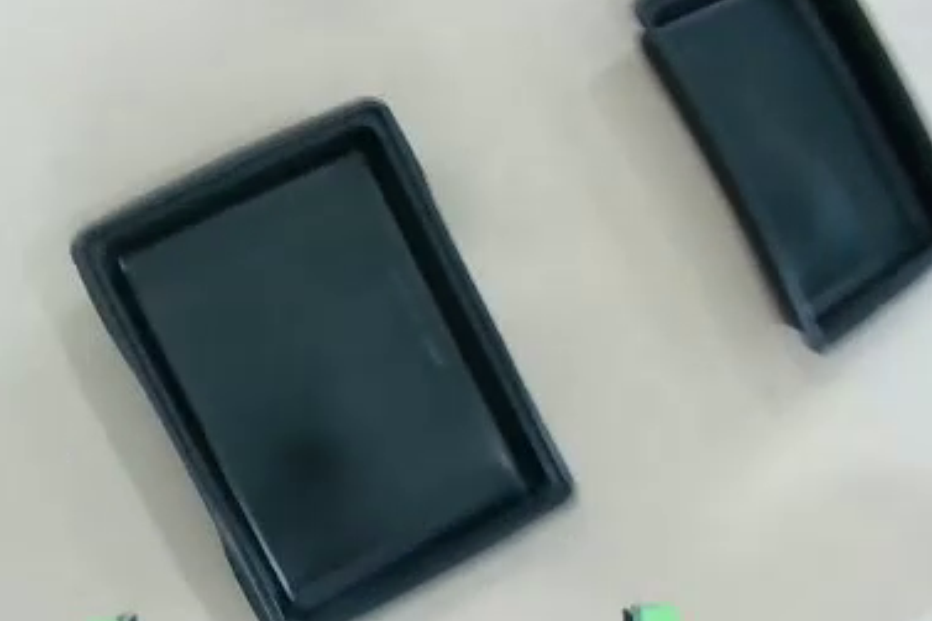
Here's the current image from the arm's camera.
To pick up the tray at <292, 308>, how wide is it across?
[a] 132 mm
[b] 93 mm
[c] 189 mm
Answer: a
